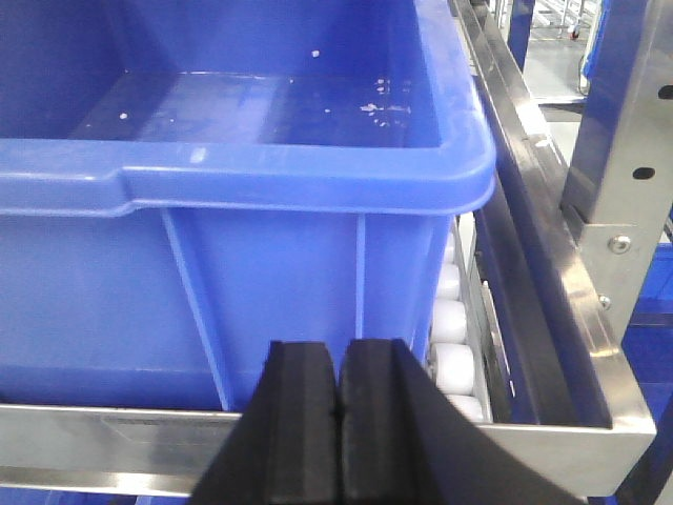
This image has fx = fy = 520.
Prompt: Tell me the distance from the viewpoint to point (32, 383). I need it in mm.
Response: 261 mm

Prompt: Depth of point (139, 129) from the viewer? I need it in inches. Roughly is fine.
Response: 20 in

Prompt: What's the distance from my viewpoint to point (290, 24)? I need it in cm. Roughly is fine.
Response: 57 cm

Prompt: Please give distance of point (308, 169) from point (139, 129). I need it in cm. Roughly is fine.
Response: 40 cm

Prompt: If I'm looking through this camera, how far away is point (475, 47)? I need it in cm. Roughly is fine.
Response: 63 cm

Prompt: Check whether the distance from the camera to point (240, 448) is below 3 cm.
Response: no

